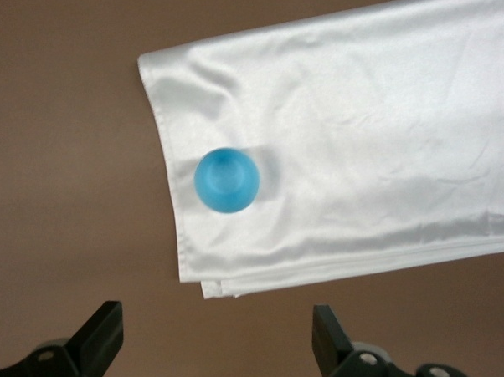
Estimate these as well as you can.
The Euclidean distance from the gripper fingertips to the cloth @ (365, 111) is 0.369 meters.
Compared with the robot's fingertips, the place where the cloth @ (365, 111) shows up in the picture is higher.
